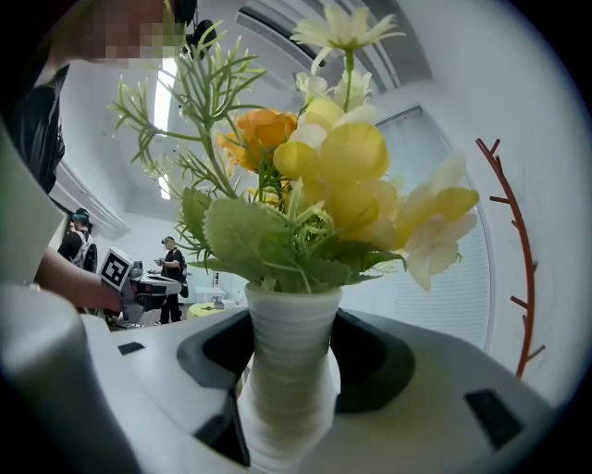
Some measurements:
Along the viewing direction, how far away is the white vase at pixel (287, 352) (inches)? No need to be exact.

3 inches, roughly.

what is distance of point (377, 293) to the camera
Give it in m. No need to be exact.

It's 0.69 meters away.

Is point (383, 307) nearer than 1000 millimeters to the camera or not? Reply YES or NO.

YES

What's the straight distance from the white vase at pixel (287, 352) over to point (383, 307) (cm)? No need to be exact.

Around 81 centimeters, point to point.

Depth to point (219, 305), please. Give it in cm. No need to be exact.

Approximately 152 centimeters.

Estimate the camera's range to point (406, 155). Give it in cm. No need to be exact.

Close to 63 centimeters.

